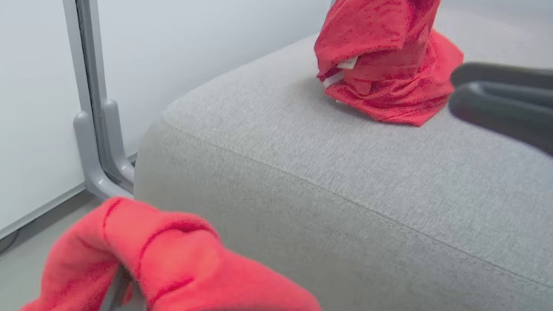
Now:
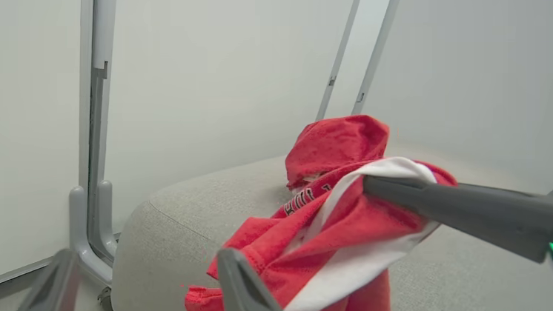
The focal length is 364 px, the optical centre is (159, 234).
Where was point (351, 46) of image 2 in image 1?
out of view
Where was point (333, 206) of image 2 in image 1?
moved
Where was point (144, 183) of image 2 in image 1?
[151, 96]
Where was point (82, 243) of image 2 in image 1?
[97, 172]
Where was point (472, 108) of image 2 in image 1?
out of view
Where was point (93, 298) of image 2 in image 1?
hidden
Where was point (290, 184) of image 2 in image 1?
[322, 74]
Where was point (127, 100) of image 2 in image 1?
[117, 0]
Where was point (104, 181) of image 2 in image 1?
[108, 101]
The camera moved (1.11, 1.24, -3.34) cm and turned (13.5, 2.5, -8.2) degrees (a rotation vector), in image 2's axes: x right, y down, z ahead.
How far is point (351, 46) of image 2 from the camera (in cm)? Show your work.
In image 1: out of view, so can't triangulate
Depth by eye: about 131.0 cm
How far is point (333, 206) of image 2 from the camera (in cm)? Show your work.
In image 1: it moved, so can't triangulate
Depth by eye: about 19.1 cm
